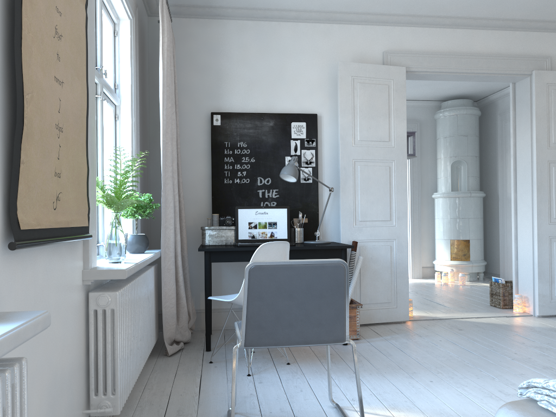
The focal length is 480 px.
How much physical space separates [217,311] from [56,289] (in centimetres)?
257

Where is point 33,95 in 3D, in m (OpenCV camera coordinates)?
(-0.73, -0.36, 1.43)

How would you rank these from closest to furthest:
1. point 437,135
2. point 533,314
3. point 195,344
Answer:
1. point 195,344
2. point 533,314
3. point 437,135

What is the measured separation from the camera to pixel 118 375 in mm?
2119

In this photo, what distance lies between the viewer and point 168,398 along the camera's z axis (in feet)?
8.54

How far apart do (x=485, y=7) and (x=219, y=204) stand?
9.61 ft

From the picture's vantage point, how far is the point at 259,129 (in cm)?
427

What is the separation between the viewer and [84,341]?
6.89 ft

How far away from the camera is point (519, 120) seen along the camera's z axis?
4.83 meters

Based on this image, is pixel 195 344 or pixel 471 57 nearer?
pixel 195 344

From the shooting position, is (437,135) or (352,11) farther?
(437,135)

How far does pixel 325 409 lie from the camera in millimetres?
2427

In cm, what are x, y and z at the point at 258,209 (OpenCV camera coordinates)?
(-16, -6, 393)

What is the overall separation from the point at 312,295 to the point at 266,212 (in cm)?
202

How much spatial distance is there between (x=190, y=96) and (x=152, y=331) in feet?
6.87

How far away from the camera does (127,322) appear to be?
91.9 inches

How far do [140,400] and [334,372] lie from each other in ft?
3.85

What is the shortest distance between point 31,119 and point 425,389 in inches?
93.0

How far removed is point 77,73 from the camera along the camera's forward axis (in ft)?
6.25

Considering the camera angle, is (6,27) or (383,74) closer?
(6,27)

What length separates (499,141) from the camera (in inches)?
282

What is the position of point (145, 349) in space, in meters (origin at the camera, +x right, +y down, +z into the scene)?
(-0.80, 0.79, 2.89)

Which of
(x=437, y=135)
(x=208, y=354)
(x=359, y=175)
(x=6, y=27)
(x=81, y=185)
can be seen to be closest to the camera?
(x=6, y=27)
